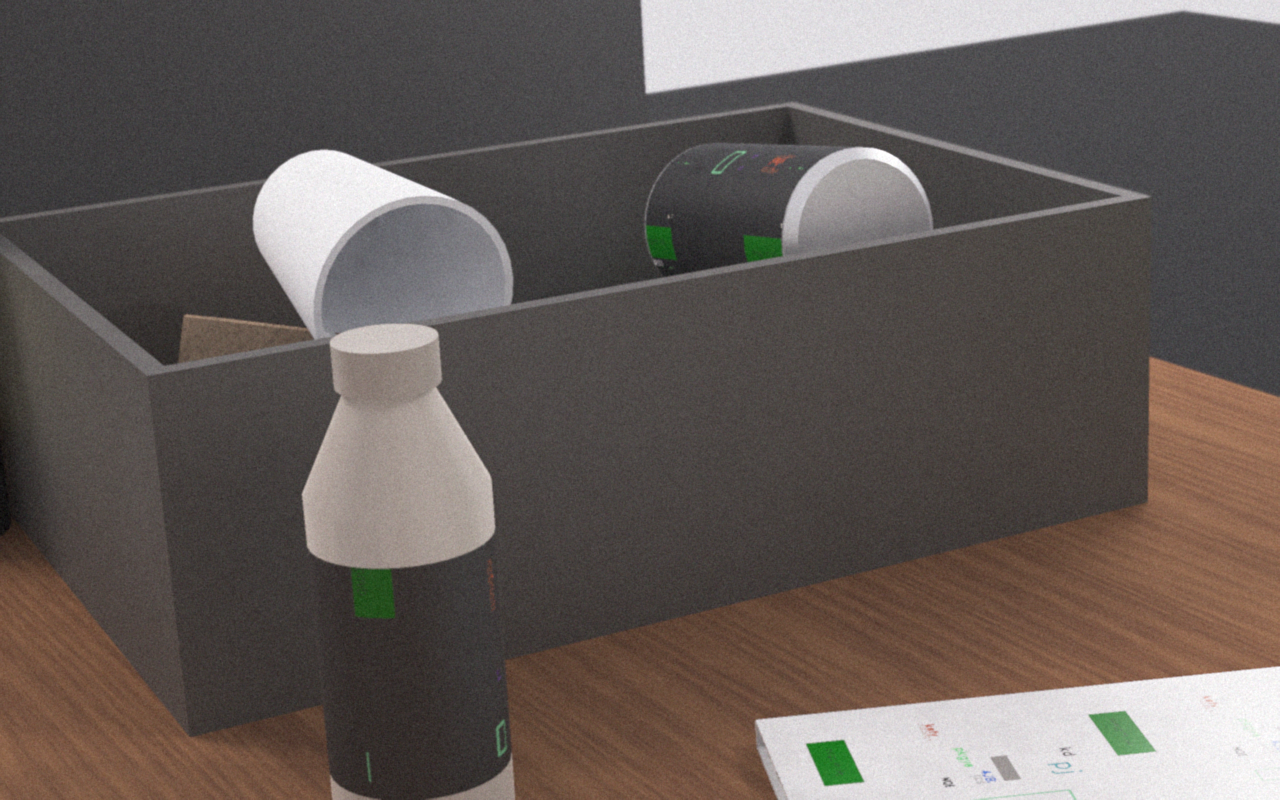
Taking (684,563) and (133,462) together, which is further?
(684,563)

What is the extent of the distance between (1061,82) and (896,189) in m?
5.207

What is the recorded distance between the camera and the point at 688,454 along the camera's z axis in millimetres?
819

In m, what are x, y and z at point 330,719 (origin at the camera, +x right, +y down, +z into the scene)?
(-0.088, 0.091, 0.683)

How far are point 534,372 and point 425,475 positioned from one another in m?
0.135

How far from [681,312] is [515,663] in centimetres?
13.0

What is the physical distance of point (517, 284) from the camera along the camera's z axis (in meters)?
1.057

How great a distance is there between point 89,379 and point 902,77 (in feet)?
18.008

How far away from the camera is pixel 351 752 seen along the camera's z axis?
2.224 ft

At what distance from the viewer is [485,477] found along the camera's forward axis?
67.3cm

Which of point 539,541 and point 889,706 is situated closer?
point 889,706

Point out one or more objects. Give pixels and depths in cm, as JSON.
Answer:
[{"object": "cup", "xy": [383, 255], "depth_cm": 93.2}, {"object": "can", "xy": [776, 203], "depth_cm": 89.1}]

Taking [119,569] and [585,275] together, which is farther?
[585,275]

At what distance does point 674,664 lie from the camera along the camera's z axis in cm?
79.5

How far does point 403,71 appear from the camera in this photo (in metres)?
1.393

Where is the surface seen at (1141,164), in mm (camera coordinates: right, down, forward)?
(1048, -492, 5001)

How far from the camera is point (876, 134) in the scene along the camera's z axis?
103.4cm

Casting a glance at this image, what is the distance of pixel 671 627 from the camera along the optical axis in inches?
32.51
